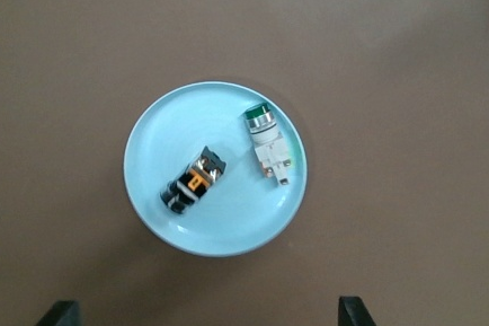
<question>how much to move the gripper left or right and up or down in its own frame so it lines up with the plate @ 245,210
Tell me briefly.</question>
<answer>Go 1.5 cm to the right and 3.7 cm down.</answer>
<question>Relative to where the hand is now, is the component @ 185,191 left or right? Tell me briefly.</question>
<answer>Left.</answer>
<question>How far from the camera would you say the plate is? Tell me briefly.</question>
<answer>46.8 cm or so.</answer>
